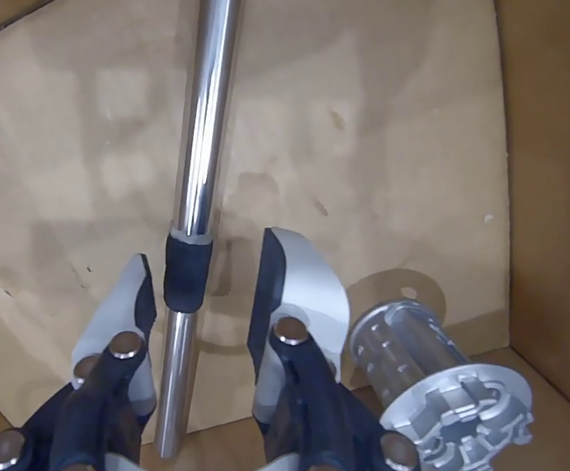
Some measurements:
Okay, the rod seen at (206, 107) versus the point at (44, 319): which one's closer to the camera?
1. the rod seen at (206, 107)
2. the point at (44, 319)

1. the rod seen at (206, 107)

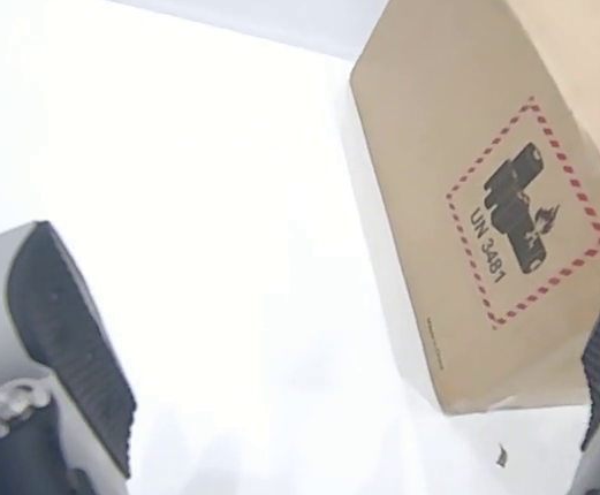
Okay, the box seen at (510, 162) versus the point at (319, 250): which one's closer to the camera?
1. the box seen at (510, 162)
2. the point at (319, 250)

1. the box seen at (510, 162)

